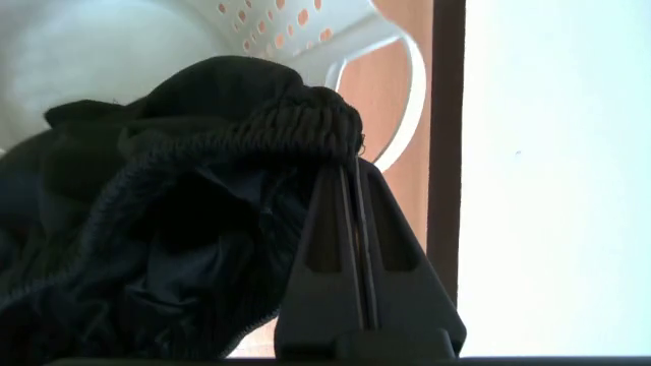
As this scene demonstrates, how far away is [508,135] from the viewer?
0.57 metres

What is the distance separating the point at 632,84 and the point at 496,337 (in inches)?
16.68

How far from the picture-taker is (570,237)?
0.46 metres

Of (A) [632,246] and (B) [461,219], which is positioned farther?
(B) [461,219]

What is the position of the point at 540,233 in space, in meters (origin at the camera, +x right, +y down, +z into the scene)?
(0.332, 0.076, 0.504)

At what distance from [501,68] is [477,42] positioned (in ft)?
0.30

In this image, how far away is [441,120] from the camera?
2.332ft

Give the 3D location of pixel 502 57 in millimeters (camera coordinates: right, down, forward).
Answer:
(317, -224, 584)

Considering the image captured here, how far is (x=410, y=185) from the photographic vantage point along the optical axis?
28.82 inches

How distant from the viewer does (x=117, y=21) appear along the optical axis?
1.606 ft

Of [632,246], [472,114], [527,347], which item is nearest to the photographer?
[632,246]

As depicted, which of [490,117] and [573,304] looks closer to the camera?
[573,304]

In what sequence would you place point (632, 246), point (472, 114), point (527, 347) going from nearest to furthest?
point (632, 246) → point (527, 347) → point (472, 114)

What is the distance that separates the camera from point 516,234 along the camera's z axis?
54.1 centimetres

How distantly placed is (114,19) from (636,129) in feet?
2.37

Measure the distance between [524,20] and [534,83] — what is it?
0.12 metres

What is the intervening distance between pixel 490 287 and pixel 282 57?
20.17 inches

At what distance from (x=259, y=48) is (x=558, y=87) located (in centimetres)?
45.0

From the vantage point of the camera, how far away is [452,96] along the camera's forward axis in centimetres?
68.7

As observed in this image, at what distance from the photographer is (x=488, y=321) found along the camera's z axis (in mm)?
578

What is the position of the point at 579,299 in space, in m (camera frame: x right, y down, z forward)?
(0.349, 0.159, 0.448)

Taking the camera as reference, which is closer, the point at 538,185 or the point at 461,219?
the point at 538,185

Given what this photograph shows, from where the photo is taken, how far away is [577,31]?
472mm
